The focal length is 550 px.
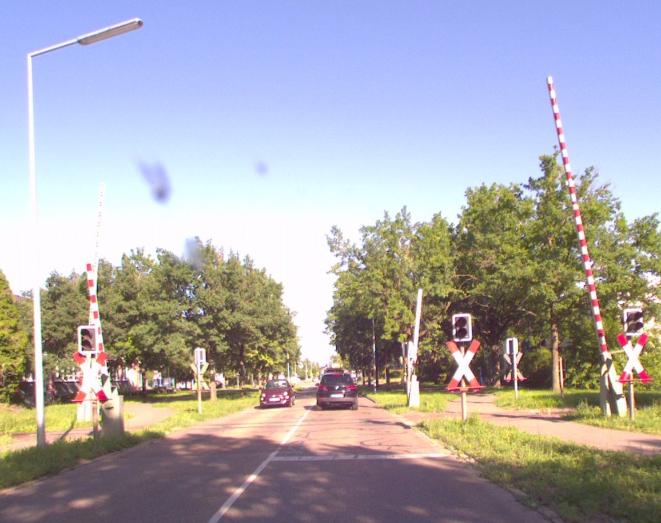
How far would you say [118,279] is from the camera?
122ft

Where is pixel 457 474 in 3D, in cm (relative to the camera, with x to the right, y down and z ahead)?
(185, 303, 762)

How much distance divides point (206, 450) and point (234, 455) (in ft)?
4.25

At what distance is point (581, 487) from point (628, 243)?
88.5ft

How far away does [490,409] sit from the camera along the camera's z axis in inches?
802

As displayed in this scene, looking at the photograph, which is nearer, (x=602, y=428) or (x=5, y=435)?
(x=602, y=428)

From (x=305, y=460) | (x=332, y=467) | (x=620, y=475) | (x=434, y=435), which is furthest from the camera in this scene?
(x=434, y=435)

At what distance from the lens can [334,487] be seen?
6.90 meters

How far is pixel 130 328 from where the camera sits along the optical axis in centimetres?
3626

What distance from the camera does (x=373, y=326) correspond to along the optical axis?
137 feet

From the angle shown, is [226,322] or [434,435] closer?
[434,435]

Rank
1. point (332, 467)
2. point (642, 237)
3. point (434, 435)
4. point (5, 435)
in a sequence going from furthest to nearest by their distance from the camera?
point (642, 237) → point (5, 435) → point (434, 435) → point (332, 467)

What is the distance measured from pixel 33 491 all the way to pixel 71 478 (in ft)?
3.71

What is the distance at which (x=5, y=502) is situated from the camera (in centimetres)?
696

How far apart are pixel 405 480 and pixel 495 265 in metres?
23.9

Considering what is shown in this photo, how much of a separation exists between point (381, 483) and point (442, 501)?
1333mm

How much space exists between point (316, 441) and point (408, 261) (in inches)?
831

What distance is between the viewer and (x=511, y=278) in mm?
26811

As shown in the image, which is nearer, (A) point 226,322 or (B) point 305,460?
(B) point 305,460

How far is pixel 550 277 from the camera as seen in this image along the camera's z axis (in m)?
25.7

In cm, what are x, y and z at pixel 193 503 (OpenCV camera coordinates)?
(-165, 284, 631)

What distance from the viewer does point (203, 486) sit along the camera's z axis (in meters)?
7.35

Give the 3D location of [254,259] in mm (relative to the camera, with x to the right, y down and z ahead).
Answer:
(-4994, 3, 37576)
